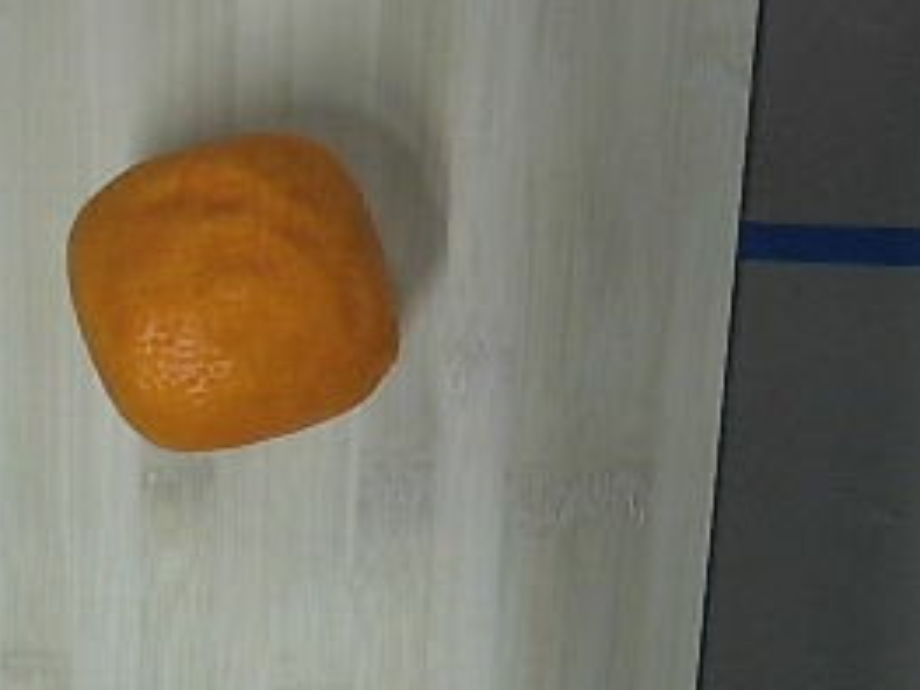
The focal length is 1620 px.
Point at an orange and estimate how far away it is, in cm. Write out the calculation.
Position in the image: (222, 260)
Opposite edges: (81, 336), (380, 248)
Apparent span = sqrt((380 - 81)^2 + (336 - 248)^2) = 312 px
Actual span: about 6.9 cm
Distance from the camera = focal length * actual span / apparent span = 1620 * 6.9 / 312 = 35.8 cm
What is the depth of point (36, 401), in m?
0.424
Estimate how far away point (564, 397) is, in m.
0.421
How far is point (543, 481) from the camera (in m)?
0.427
